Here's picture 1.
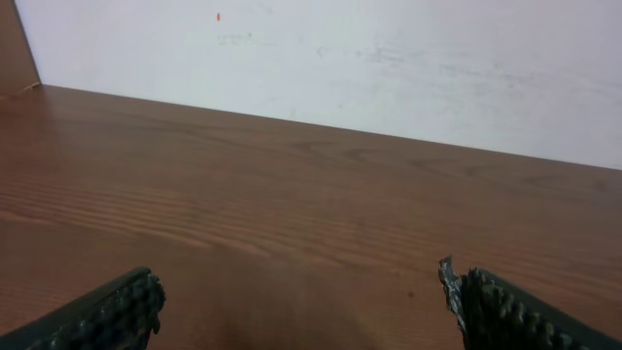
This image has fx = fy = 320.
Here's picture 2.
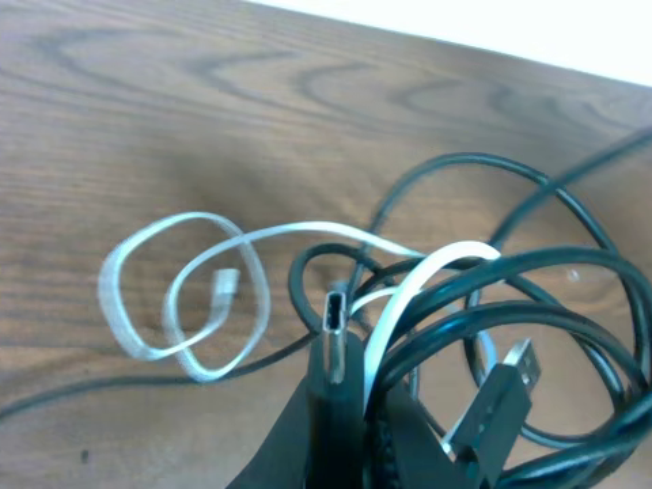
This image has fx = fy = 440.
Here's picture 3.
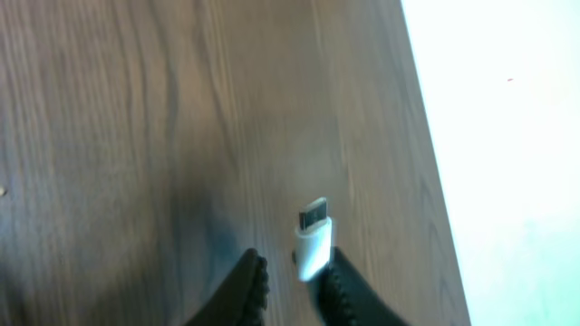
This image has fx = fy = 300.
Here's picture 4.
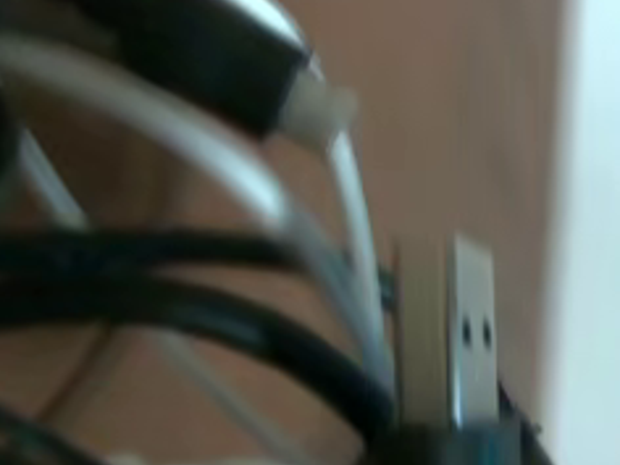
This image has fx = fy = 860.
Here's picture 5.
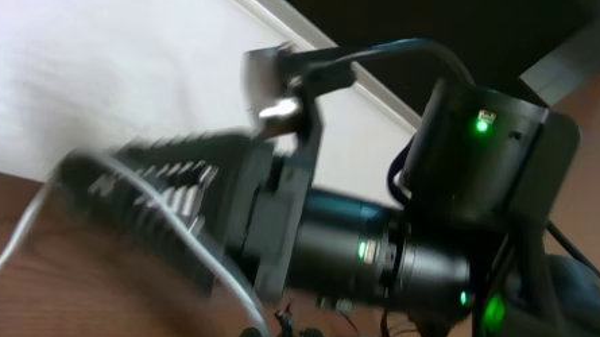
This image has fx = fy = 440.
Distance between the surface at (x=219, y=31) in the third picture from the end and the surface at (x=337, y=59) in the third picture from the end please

Roughly 0.207m in a straight line.

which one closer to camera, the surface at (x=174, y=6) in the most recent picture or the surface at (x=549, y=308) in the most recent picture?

I'd say the surface at (x=549, y=308) in the most recent picture.

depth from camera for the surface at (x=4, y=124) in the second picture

I'd estimate 0.314m.

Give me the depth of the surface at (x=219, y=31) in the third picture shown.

Its depth is about 0.320m.

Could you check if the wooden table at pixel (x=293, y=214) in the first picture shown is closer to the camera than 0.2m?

No.

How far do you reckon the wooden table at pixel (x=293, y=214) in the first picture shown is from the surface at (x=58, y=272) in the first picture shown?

Just about 0.224m.

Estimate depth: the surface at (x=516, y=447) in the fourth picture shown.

Approximately 0.079m.

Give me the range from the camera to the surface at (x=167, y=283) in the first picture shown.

0.272m.

